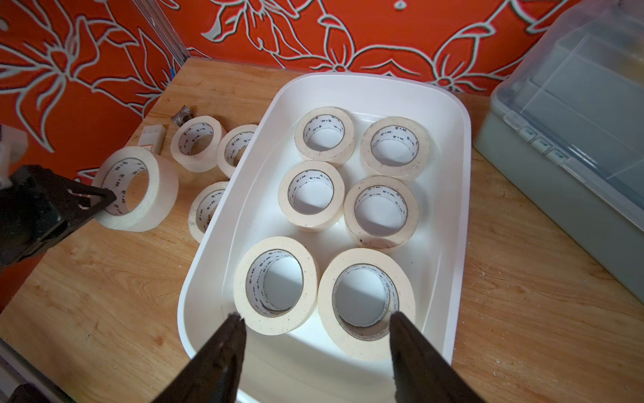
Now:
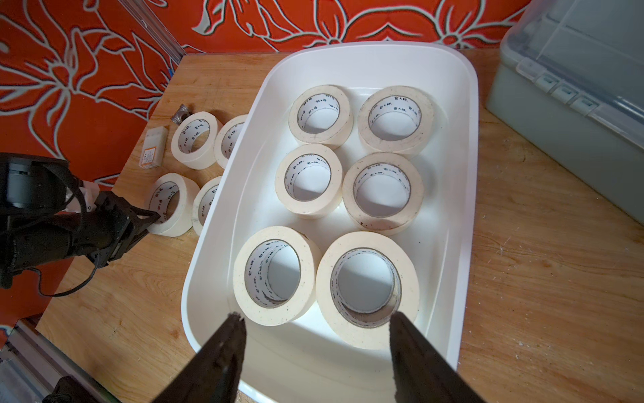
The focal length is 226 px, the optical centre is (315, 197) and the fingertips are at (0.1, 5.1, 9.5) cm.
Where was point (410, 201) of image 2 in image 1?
[406, 223]
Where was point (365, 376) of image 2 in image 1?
[358, 389]
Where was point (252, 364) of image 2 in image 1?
[247, 372]
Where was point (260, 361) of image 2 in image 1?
[254, 371]
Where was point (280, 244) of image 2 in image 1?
[281, 255]
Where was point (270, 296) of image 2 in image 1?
[267, 306]
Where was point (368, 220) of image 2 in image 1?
[368, 238]
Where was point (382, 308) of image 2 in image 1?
[377, 323]
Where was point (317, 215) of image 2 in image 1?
[318, 228]
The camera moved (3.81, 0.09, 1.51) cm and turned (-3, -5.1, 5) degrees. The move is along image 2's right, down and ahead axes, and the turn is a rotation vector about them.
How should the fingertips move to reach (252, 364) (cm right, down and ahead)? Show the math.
Match in image 1: (247, 372)
Lens distortion: small
Corrected for the turn = (247, 372) rotated by (3, 5.1, -5) degrees = (285, 355)
Shift in x = 285 − 252 = 33 px
Pixels from centre = 285 − 315 = -30 px
Depth = (focal length × move right − pixels from centre × move ahead) ÷ shift = (226 × 3.81 − (-30) × 1.51) ÷ 33 = (861.06 − (-45.3)) ÷ 33 = 906.36 ÷ 33 = 27.5 cm
Right of the camera ≈ -7.7 cm
Down from the camera ≈ 19.0 cm
Offset = (right, down, depth) − fingertips = (-7.7, 19.0, 27.5) − (0.1, 5.1, 9.5) = (-7.8, 13.9, 18.0) cm
Between the fingers? no
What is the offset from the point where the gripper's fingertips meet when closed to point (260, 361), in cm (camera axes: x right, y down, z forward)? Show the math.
Match in image 1: (254, 371)
Lens distortion: small
Corrected for the turn = (254, 371) rotated by (3, 5.1, -5) degrees = (291, 354)
Shift in x = 291 − 260 = 31 px
Pixels from centre = 291 − 315 = -24 px
Depth = (focal length × move right − pixels from centre × move ahead) ÷ shift = (226 × 3.81 − (-24) × 1.51) ÷ 31 = (861.06 − (-36.24)) ÷ 31 = 897.3 ÷ 31 = 28.9 cm
Right of the camera ≈ -7.1 cm
Down from the camera ≈ 19.6 cm
Offset = (right, down, depth) − fingertips = (-7.1, 19.6, 28.9) − (0.1, 5.1, 9.5) = (-7.2, 14.5, 19.4) cm
Between the fingers? no
